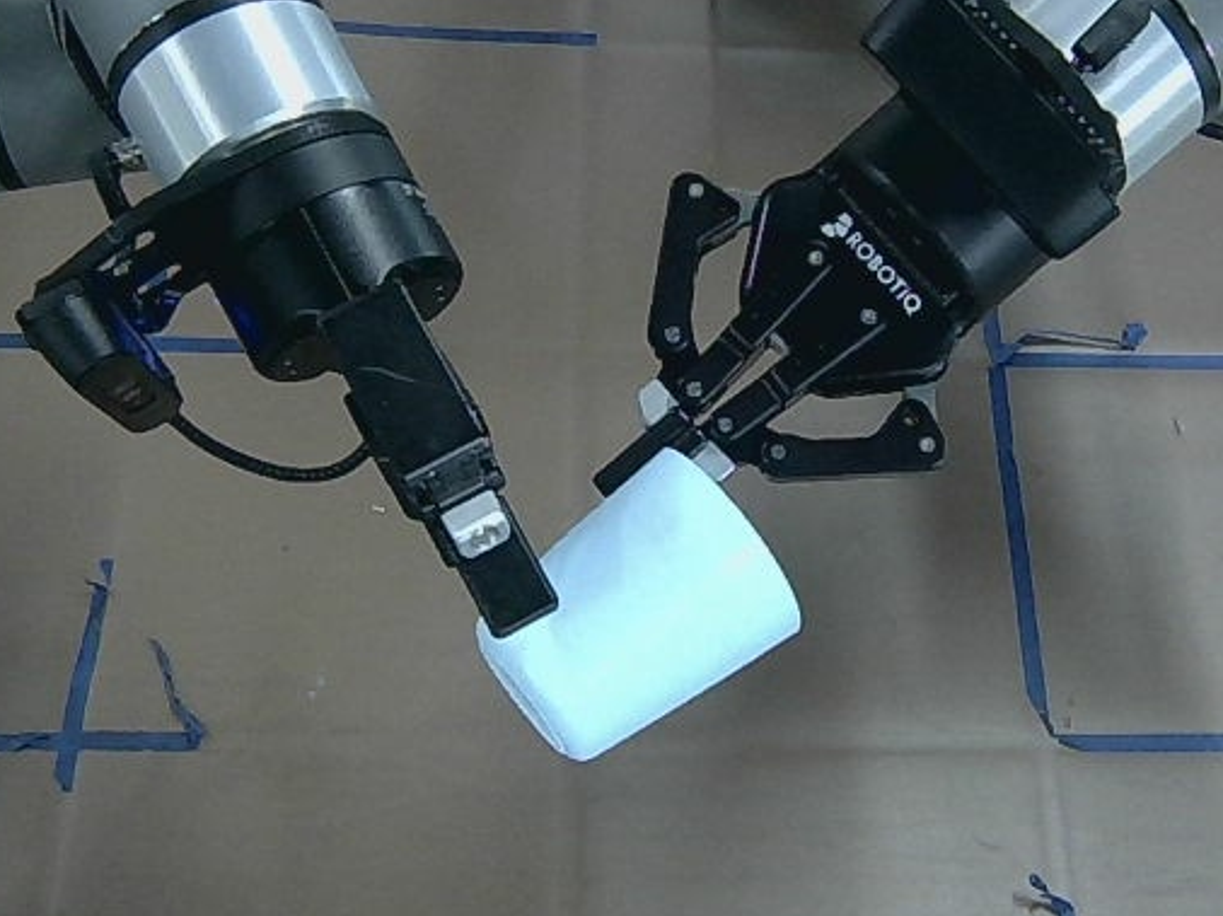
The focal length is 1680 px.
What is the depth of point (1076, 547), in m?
0.93
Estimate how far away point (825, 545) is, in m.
0.92
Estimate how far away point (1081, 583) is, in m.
0.91
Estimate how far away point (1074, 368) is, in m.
0.99
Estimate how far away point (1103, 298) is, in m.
1.01
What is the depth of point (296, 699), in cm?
86.1
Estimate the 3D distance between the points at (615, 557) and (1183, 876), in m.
0.44
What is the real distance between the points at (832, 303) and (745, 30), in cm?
60.9
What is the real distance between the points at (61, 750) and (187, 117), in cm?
42.7
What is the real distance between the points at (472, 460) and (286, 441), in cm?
49.2
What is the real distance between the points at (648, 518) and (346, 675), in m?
0.39
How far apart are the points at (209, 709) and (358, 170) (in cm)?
41.8
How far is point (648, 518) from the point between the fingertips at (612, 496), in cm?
3.2
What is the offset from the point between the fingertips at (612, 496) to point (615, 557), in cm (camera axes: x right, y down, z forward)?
0.3, 1.9, -3.3
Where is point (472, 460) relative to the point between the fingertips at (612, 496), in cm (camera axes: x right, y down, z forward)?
-3.5, -1.0, -8.1
